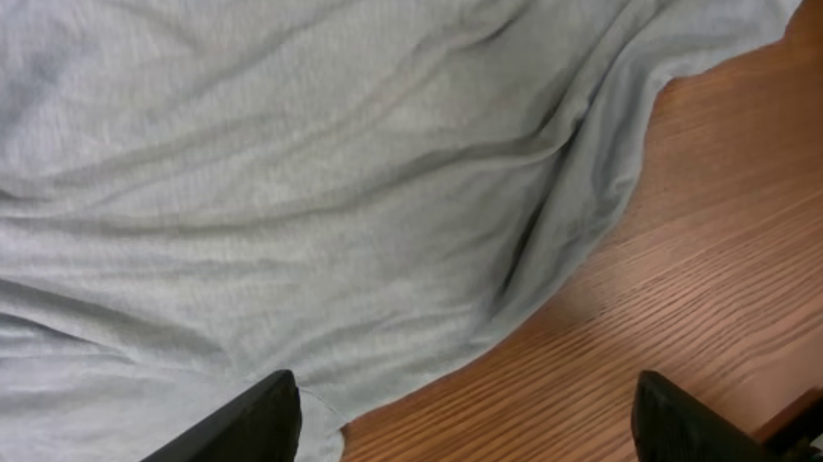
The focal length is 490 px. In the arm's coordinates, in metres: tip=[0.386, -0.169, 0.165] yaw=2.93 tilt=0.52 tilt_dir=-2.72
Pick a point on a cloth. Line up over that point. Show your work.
Cloth: at (316, 131)
Spot straight below the gripper: (325, 235)
Offset right in the picture ≈ -0.003 m
Offset up in the picture ≈ 0.053 m
Picture right, in the arm's axes = (cos(yaw), sin(yaw)) = (cos(2.93), sin(2.93)) = (-0.978, 0.210)
Picture up, in the arm's axes = (-sin(yaw), cos(yaw)) = (-0.210, -0.978)
Move = offset right * picture right + offset up * picture up = -0.003 * (-0.978, 0.210) + 0.053 * (-0.210, -0.978) = (-0.008, -0.052) m
New position = tip + move = (0.386, -0.169) + (-0.008, -0.052) = (0.378, -0.221) m
Distance to move = sqrt((-0.008)^2 + (-0.052)^2) = 0.053 m
Lined up to begin with (within 0.02 m)? 0.053 >= 0.02, so no
